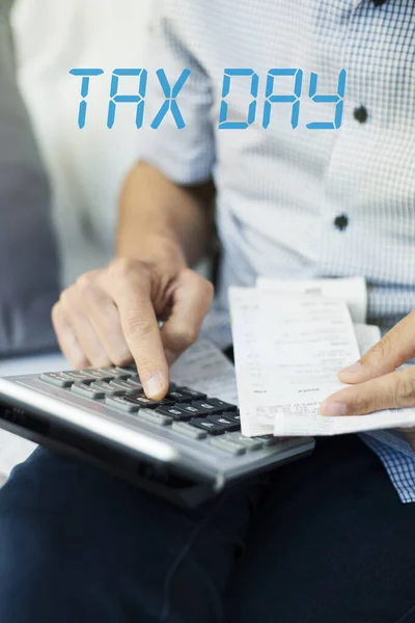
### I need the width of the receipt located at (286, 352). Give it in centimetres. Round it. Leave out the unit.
9

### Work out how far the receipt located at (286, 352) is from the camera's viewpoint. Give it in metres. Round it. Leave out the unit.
0.78

